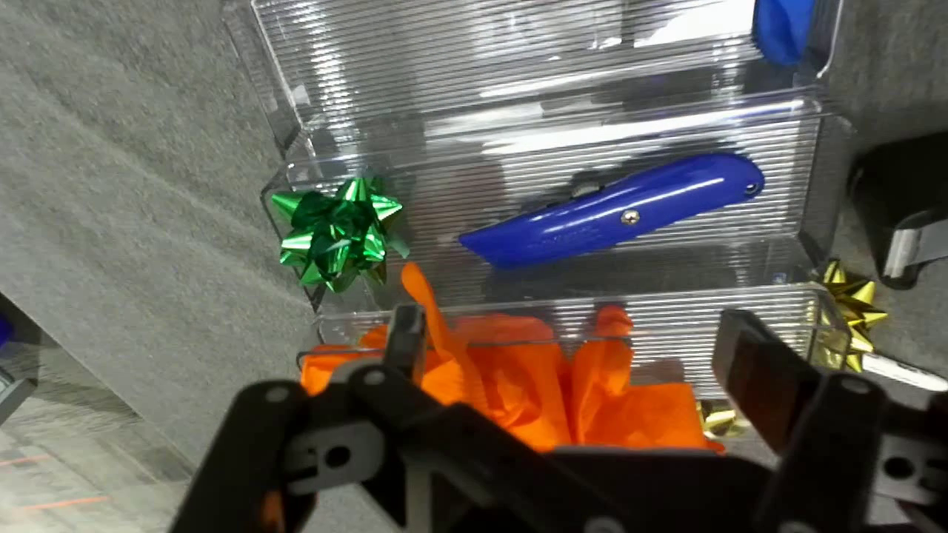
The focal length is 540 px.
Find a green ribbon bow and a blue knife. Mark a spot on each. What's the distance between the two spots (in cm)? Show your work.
Green ribbon bow: pixel (337, 240), depth ~ 26.8 cm
Blue knife: pixel (615, 211), depth ~ 24.8 cm
Difference in the image plane ~ 13.2 cm
Depth difference = 26.8 - 24.8 = 2.0 cm
Distance = sqrt(difference in the image plane**2 + depth difference**2) = sqrt(13.2**2 + 2.0**2) = 13.4 cm
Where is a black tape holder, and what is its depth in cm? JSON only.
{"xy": [888, 193], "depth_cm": 24.5}
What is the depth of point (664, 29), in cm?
24.8
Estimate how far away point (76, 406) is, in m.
1.810
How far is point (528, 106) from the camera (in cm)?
27.6
